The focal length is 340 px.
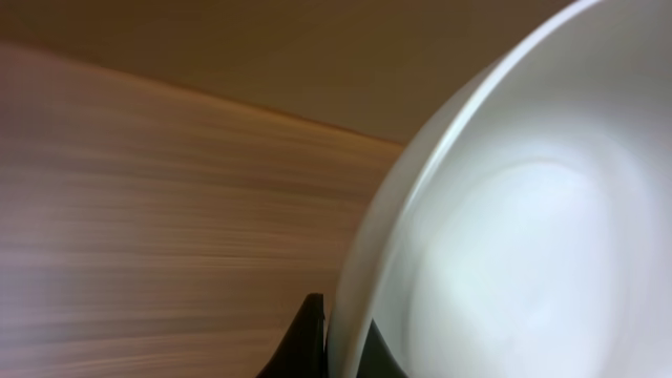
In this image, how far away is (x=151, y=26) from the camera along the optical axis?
0.291 m

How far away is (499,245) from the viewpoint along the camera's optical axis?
13.4 cm

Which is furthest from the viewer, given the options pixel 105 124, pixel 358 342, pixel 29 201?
pixel 105 124

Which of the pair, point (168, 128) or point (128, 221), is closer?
point (128, 221)

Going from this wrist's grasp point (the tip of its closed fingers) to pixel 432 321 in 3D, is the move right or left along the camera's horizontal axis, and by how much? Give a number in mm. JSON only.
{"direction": "right", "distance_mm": 37}

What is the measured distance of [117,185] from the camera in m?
0.320

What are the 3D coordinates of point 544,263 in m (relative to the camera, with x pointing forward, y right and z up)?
(0.144, 0.088, -0.031)

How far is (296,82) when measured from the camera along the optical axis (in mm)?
360

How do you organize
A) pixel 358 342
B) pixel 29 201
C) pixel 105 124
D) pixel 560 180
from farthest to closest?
1. pixel 105 124
2. pixel 29 201
3. pixel 560 180
4. pixel 358 342

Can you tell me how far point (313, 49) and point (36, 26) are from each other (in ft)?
0.789

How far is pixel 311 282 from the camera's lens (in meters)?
0.363

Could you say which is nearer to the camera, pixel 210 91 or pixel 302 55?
pixel 302 55

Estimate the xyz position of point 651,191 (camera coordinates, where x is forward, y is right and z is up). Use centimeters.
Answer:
(14.4, 13.4, -0.1)

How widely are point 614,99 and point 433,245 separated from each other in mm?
82

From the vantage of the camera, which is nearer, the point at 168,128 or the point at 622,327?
the point at 622,327

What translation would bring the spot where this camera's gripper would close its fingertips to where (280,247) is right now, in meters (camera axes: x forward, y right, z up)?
(0.268, -0.058, -0.027)

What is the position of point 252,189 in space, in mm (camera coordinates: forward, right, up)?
(372, -92, 0)

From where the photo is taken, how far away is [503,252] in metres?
0.135

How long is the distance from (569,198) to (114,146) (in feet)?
1.212

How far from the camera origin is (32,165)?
0.298 metres

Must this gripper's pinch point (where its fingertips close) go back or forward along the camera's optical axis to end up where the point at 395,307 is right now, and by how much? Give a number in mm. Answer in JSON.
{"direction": "forward", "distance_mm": 25}

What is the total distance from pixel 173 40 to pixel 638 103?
33.3cm

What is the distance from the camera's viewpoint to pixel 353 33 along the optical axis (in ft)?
0.966

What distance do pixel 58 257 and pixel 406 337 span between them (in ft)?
0.999

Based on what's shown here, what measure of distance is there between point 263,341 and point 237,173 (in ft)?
0.569

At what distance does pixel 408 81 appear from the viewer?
1.161 feet

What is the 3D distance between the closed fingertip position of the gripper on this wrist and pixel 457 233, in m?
0.057
